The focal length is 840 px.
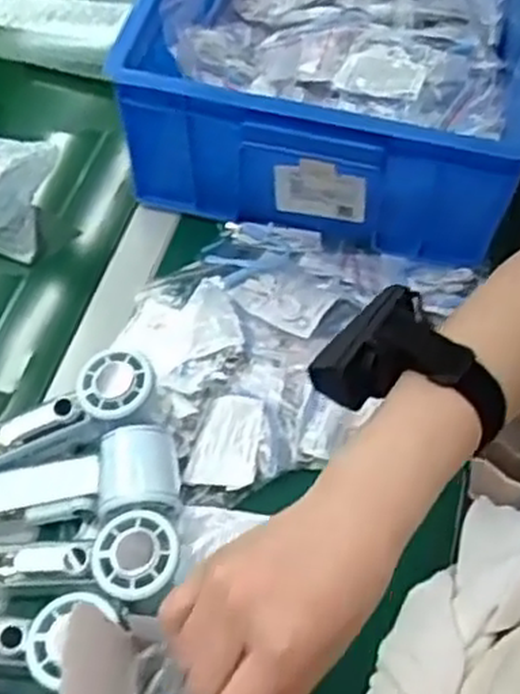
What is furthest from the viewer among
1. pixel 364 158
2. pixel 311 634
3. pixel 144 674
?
pixel 364 158

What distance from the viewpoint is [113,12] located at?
83.4cm

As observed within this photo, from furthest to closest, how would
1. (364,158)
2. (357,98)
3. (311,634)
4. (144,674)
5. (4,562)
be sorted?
(357,98) > (364,158) > (4,562) > (144,674) > (311,634)

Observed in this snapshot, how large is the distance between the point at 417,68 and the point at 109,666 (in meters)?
0.557

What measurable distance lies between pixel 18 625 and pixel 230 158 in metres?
0.384

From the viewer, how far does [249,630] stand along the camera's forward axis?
0.334 meters

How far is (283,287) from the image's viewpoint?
0.708m

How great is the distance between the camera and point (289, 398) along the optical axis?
66.7 centimetres

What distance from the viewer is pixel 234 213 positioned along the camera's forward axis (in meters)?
0.765

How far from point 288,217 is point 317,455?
228mm

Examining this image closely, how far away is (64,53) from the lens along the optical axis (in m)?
0.836

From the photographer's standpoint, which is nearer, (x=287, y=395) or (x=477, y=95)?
(x=287, y=395)

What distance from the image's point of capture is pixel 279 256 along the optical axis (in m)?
0.724

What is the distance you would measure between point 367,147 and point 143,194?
246 mm

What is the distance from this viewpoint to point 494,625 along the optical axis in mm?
477

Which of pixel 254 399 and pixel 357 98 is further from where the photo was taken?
pixel 357 98

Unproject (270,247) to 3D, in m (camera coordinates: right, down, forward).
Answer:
(0.010, -0.087, 0.730)

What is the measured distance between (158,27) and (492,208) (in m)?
0.318

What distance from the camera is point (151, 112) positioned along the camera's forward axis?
2.180 ft

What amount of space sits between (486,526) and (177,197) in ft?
1.284

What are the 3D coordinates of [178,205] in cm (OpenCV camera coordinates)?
(-7.5, -13.1, 77.1)

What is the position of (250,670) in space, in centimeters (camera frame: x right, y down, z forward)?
(-0.3, 12.4, 33.0)

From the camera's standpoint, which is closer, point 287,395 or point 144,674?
point 144,674
